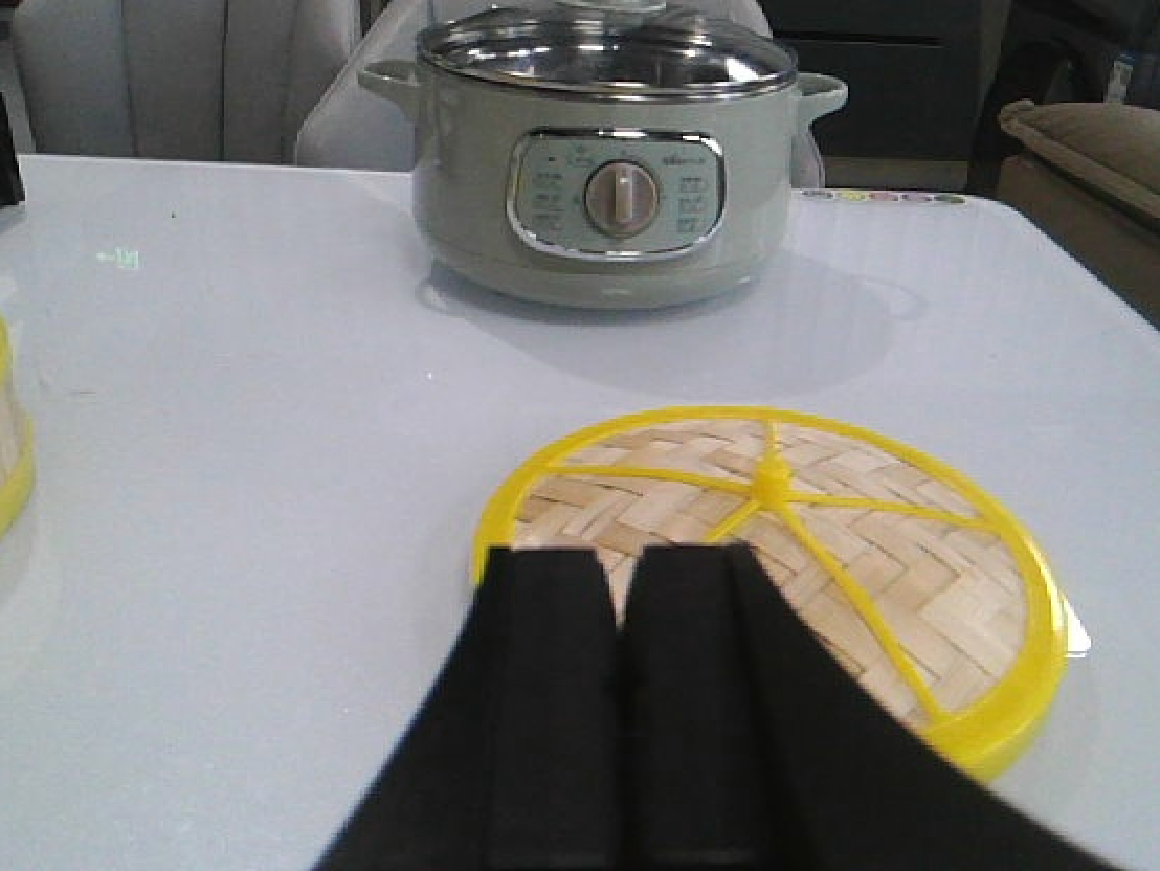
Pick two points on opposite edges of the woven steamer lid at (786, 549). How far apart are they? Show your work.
True span ~ 21.6 cm
Edges: (540, 452), (1064, 659)
Span in the image = sqrt((1064 - 540)**2 + (659 - 452)**2) = 563 px
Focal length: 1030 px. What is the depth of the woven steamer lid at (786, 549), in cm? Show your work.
Distance = focal length * true span / span in the image = 1030 * 21.6 / 563 = 39.5 cm
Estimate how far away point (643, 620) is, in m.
0.103
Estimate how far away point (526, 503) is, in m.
0.412
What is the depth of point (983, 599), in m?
0.366
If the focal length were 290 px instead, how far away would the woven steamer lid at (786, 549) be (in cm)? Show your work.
Distance = focal length * true span / span in the image = 290 * 21.6 / 563 = 11.1 cm
